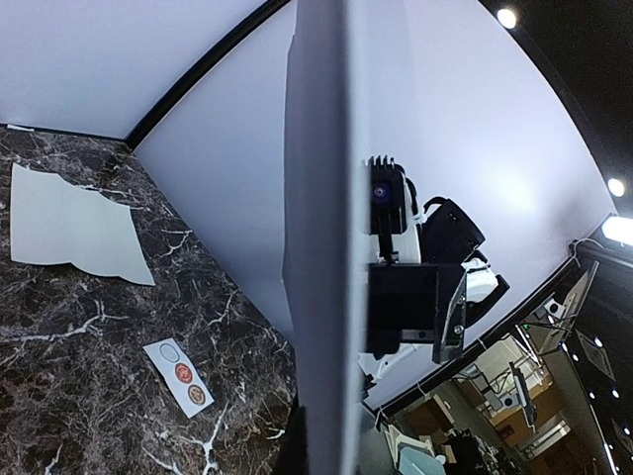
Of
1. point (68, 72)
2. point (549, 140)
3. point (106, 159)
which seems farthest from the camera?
point (549, 140)

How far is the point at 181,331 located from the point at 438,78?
2.520 feet

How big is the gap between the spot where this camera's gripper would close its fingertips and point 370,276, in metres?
0.163

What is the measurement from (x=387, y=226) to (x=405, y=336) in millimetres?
84

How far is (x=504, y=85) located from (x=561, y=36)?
1925 millimetres

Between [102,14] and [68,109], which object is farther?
[68,109]

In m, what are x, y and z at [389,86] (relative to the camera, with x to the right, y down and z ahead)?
(0.191, -0.359, 0.732)

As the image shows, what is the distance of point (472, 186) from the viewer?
2.428 ft

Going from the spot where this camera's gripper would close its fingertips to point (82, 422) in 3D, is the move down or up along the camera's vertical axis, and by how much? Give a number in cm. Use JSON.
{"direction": "down", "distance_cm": 13.2}

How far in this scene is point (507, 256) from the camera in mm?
750

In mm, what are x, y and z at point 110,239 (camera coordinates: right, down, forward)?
(-324, 2, 491)

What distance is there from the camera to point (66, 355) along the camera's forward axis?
11.57 inches

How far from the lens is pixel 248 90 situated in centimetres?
78.0

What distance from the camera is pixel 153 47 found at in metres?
0.590

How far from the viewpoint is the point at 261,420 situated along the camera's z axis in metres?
0.499

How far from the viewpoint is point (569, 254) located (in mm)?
722

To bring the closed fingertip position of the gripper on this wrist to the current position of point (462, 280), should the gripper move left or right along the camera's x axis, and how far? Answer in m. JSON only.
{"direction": "right", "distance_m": 0.101}

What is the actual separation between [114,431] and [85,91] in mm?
611

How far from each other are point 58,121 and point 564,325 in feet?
3.886

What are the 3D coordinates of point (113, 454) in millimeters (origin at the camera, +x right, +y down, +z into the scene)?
(-200, 221, 259)

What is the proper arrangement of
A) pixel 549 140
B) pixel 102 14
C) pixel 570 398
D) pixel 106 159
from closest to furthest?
pixel 102 14
pixel 106 159
pixel 549 140
pixel 570 398

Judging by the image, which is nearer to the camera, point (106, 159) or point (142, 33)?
point (142, 33)

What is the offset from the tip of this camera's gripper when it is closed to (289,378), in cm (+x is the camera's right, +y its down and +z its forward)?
(-4.1, 23.4, 56.8)

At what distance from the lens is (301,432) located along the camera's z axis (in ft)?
0.246

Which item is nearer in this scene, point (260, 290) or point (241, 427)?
point (241, 427)

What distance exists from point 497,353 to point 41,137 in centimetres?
114.5

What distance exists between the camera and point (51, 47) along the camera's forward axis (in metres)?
0.381
